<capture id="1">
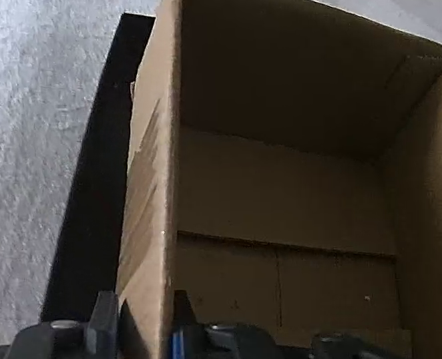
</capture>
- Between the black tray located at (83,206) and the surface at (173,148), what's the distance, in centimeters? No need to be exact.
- The distance from the black tray located at (83,206) to the surface at (173,148) is 10 centimetres.
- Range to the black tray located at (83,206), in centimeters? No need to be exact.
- The estimated depth of the black tray located at (83,206) from the camera is 23 centimetres.
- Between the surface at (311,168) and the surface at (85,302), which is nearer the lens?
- In this photo, of the surface at (85,302) and the surface at (311,168), the one closer to the camera is the surface at (85,302).
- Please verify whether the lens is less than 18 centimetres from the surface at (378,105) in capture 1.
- No
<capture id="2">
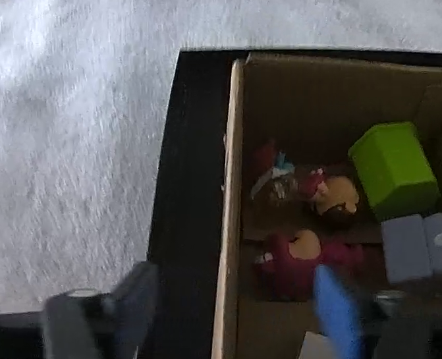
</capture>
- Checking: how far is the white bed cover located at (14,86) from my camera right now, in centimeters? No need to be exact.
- Seen from the camera, the white bed cover located at (14,86) lies at a depth of 46 centimetres.
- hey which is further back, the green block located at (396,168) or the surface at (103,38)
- Of the green block located at (396,168) and the surface at (103,38), the one with the larger depth is the surface at (103,38).
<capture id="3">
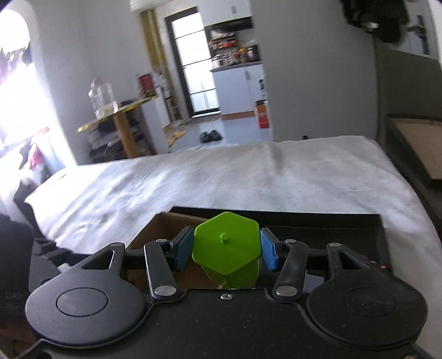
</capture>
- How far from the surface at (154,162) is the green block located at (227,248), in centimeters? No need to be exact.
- The estimated distance from the surface at (154,162) to the green block located at (227,248) is 77 centimetres.
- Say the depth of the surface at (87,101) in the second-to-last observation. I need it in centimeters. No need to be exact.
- In camera coordinates, the surface at (87,101) in the second-to-last observation has a depth of 43 centimetres.
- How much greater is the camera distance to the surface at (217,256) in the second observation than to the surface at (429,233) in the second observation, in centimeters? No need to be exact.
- The front-to-back separation from the surface at (429,233) in the second observation back to the surface at (217,256) in the second observation is 4 centimetres.
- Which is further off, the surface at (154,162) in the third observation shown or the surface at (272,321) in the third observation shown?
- Of the surface at (154,162) in the third observation shown and the surface at (272,321) in the third observation shown, the one sitting further away is the surface at (154,162) in the third observation shown.
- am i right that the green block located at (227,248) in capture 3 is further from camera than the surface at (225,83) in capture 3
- No
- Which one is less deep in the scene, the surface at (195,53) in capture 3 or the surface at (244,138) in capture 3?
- Comparing how far the surface at (195,53) in capture 3 and the surface at (244,138) in capture 3 are from the camera, the nearer is the surface at (244,138) in capture 3.
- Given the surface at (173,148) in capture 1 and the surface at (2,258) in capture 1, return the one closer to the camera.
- Between the surface at (173,148) in capture 1 and the surface at (2,258) in capture 1, the one more in the foreground is the surface at (173,148) in capture 1.
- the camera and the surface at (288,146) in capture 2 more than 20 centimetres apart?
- Yes
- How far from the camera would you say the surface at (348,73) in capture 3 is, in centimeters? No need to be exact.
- The surface at (348,73) in capture 3 lies at roughly 121 centimetres from the camera.
